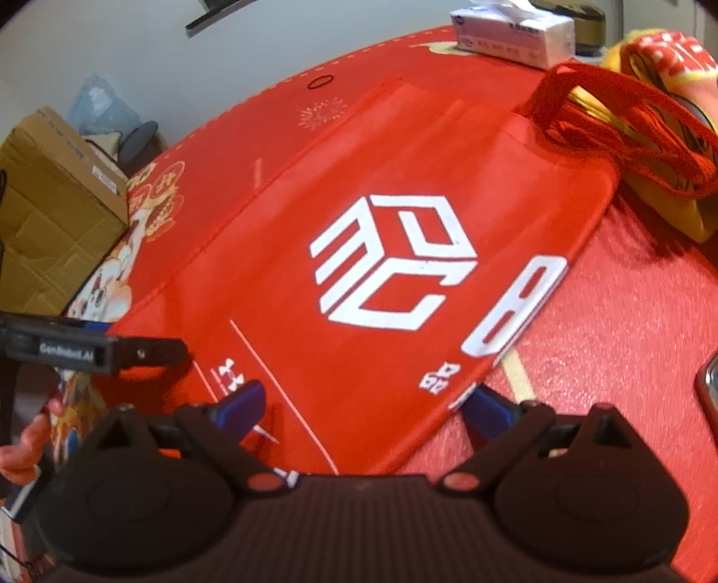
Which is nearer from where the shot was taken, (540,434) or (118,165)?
(540,434)

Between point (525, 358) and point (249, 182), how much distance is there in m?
0.292

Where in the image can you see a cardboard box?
[49, 215]

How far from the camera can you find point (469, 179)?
0.188 m

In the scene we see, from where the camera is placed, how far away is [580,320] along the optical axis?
0.470ft

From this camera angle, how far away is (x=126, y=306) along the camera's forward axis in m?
0.286

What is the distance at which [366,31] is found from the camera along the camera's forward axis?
89.7 cm

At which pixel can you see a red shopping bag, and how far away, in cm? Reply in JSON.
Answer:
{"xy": [359, 189], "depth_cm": 22.4}

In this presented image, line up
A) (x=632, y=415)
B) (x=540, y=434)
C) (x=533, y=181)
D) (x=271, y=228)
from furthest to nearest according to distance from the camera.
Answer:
(x=271, y=228)
(x=533, y=181)
(x=632, y=415)
(x=540, y=434)

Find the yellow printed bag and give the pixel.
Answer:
[666,86]

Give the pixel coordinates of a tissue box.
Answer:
(512, 35)

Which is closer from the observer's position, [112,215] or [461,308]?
[461,308]

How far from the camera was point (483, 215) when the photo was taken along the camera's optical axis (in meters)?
0.171

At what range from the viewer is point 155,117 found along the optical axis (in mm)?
911

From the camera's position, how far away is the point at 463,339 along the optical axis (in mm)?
150

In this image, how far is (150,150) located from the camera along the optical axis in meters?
0.930

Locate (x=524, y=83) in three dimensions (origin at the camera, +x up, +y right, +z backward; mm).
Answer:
(233, 169, -260)

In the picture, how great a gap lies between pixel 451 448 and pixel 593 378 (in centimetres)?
7.7

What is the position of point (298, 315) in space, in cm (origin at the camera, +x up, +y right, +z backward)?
(-0.6, -3.8, -19.2)

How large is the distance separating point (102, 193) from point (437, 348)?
464mm

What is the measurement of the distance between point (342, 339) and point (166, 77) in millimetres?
1251
